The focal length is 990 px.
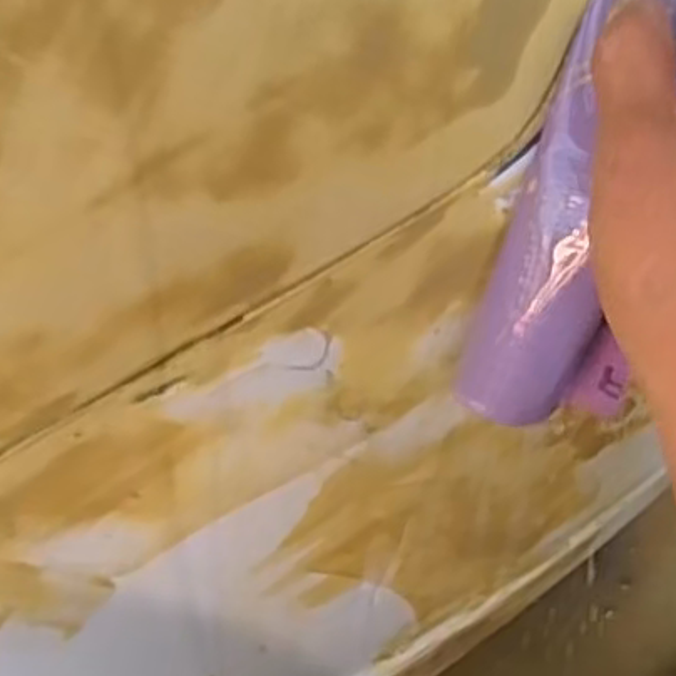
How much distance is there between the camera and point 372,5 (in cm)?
27.9

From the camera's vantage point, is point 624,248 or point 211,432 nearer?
point 624,248

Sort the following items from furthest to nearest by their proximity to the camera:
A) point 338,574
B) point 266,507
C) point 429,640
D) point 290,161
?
point 429,640, point 338,574, point 266,507, point 290,161

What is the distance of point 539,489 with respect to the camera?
1.688 ft

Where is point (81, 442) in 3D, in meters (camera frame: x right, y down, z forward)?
(-0.080, 0.032, 0.347)

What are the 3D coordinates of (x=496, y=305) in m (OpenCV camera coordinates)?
(0.059, -0.012, 0.369)

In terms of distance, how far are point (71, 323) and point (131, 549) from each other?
0.391 feet

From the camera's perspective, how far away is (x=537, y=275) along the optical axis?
0.36 metres

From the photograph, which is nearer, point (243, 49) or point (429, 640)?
point (243, 49)

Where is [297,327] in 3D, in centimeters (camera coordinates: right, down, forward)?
(-1.3, -0.4, 35.1)

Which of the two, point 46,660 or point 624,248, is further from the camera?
point 46,660

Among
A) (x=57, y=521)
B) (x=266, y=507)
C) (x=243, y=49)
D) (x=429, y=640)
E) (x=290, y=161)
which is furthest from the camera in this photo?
(x=429, y=640)

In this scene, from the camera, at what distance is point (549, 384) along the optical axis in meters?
0.37

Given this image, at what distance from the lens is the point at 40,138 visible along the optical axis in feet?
0.87

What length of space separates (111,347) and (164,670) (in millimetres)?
179

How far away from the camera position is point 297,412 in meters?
0.38

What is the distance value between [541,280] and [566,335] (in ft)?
0.07

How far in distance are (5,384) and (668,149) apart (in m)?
0.20

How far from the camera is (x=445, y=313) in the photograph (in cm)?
38.2

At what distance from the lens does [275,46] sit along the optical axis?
275 mm

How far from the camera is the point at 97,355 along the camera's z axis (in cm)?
32.3

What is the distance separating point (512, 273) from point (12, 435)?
0.562ft

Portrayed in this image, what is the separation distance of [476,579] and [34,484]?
286 millimetres
